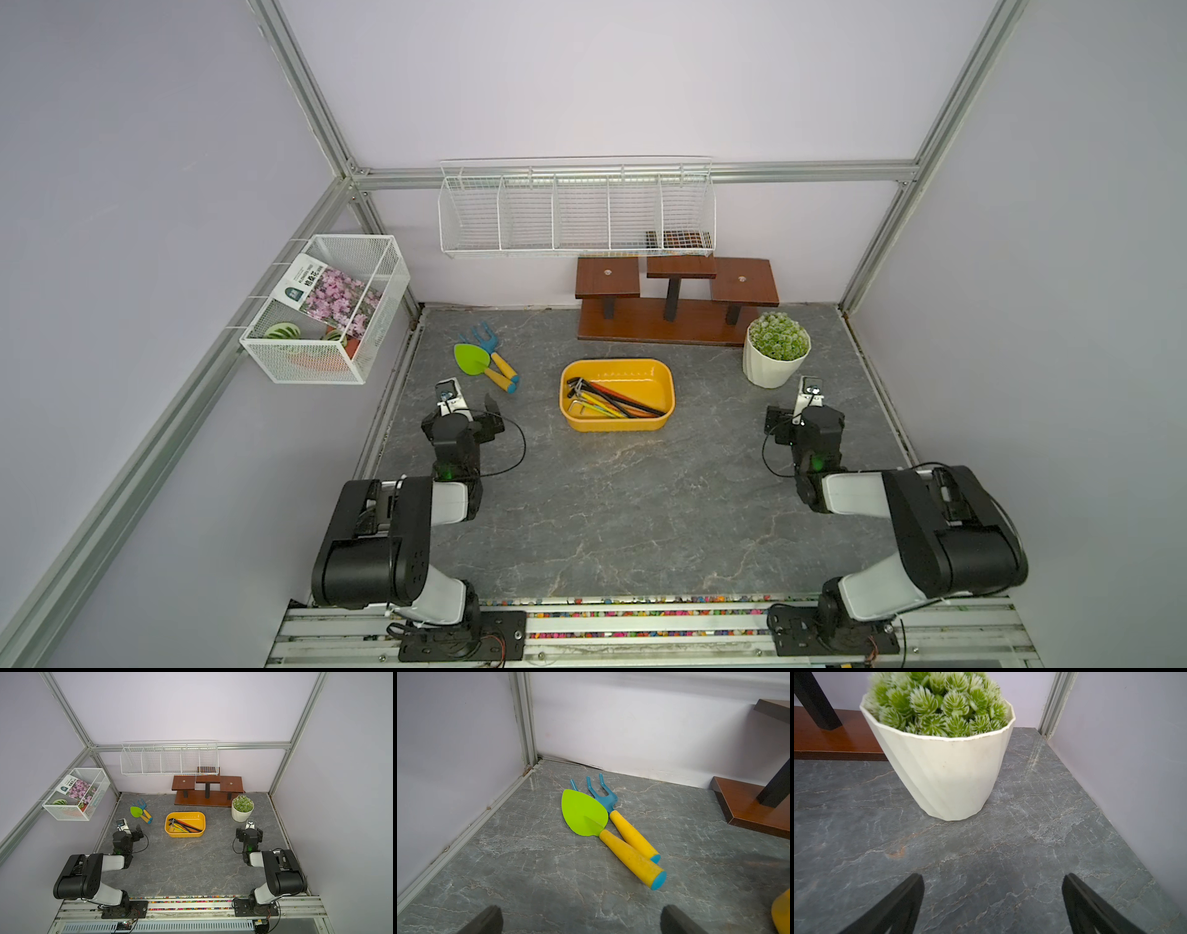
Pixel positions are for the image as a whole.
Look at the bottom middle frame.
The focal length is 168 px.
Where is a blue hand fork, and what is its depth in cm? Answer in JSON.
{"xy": [606, 803], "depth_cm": 31.6}
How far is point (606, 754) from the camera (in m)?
0.429
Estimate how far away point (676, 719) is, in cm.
35.1
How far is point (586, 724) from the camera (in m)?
0.402
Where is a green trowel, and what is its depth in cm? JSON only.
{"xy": [583, 814], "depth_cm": 29.2}
